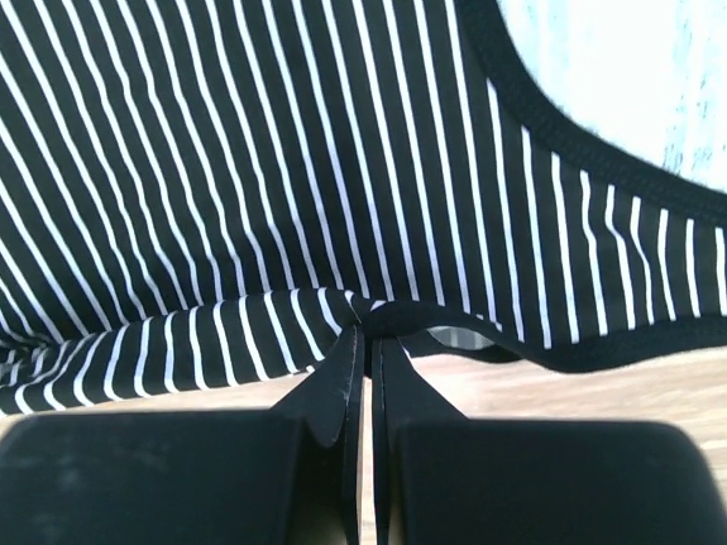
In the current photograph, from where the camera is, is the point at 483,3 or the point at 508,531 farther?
the point at 483,3

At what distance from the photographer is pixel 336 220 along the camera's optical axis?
0.183 m

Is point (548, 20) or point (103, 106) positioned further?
point (103, 106)

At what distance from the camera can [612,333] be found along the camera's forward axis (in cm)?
18.5

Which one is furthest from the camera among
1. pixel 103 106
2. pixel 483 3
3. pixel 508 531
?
pixel 103 106

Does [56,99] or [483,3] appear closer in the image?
[483,3]

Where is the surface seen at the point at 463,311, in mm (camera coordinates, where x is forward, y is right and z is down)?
(180, 37, 14)

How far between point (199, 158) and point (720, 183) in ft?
0.605

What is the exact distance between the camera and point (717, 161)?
16.6 cm

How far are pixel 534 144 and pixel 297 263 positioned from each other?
0.095 metres

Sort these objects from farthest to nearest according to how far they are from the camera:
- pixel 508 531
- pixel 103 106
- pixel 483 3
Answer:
pixel 103 106, pixel 483 3, pixel 508 531

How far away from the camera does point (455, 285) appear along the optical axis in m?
0.186

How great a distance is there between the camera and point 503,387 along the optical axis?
0.207 meters

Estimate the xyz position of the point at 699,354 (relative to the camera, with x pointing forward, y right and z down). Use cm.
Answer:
(19.3, 13.5, 3.3)

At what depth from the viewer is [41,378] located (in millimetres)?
196

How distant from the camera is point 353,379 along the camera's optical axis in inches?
3.91

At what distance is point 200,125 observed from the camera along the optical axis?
0.176 m

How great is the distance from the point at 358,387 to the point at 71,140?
5.99 inches

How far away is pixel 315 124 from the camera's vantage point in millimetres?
172

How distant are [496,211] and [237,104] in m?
0.098

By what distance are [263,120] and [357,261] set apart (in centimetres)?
6.0

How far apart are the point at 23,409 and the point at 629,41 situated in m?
0.254

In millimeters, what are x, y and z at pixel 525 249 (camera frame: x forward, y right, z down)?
(180, 59, -8)
